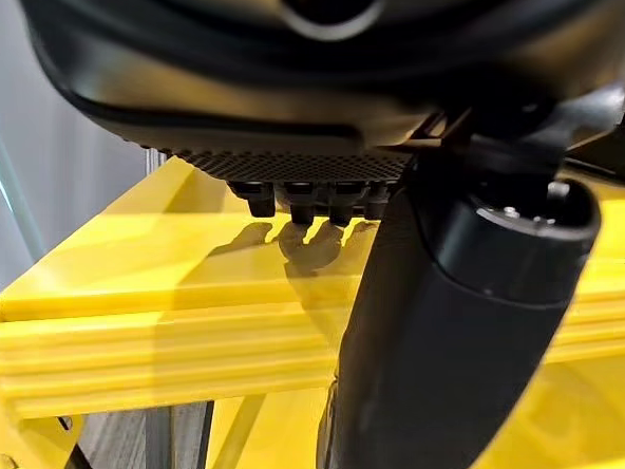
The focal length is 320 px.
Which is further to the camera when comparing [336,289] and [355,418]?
[336,289]

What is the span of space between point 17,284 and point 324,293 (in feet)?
0.388

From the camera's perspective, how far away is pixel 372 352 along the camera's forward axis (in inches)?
2.70

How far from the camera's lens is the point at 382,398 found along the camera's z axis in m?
0.070

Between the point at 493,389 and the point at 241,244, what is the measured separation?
0.123 meters

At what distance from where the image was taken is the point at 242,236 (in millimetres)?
168

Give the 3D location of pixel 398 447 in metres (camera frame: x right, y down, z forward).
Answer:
(0.021, 0.051, 0.074)

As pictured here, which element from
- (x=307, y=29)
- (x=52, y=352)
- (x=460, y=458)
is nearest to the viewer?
(x=307, y=29)

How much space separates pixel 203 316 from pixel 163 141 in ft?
0.235

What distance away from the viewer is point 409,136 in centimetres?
6.1

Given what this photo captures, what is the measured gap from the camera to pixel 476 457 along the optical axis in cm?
7.2

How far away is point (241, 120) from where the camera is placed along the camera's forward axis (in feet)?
0.190

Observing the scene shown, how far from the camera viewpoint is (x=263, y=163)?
81 mm

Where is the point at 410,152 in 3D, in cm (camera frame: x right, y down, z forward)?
(2.1, -1.7, 6.8)

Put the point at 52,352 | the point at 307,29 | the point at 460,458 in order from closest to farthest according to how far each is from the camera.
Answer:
the point at 307,29, the point at 460,458, the point at 52,352

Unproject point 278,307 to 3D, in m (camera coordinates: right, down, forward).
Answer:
(-0.013, 0.028, 0.119)

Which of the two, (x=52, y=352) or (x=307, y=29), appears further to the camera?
(x=52, y=352)

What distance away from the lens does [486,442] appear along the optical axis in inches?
2.73

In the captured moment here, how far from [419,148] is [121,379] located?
13.7cm

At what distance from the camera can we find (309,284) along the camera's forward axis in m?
0.124

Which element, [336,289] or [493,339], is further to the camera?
[336,289]
